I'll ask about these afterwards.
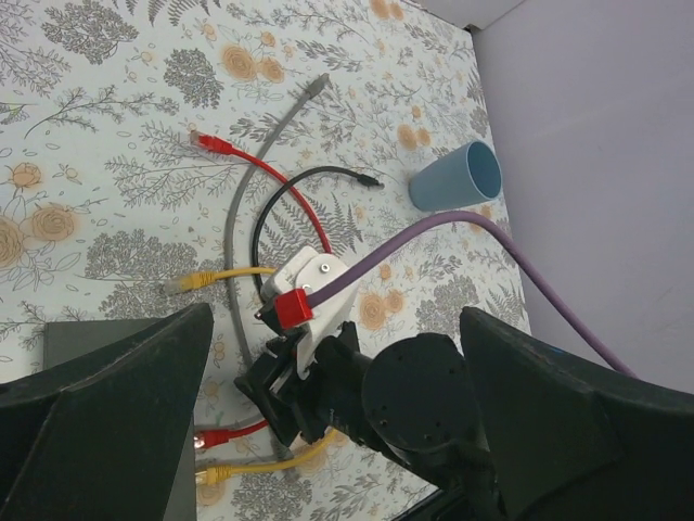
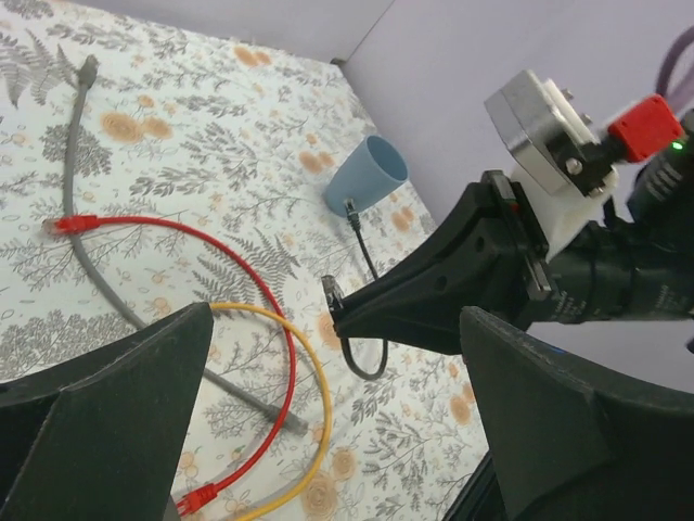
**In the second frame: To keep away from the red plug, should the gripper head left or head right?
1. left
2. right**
2

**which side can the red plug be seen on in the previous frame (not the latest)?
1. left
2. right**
1

